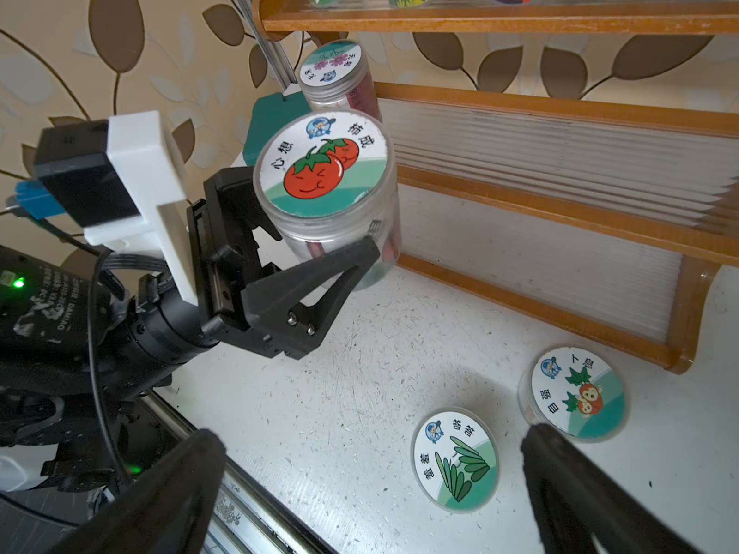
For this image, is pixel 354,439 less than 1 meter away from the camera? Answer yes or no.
Yes
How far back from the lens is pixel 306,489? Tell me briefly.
About 0.401 meters from the camera.
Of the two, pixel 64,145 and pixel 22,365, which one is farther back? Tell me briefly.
Probably pixel 22,365.
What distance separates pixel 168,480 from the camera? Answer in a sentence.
It's roughly 0.080 meters from the lens.
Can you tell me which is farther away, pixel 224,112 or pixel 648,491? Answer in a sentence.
It's pixel 224,112.
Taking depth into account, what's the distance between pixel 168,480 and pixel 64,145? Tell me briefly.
approx 0.131 meters
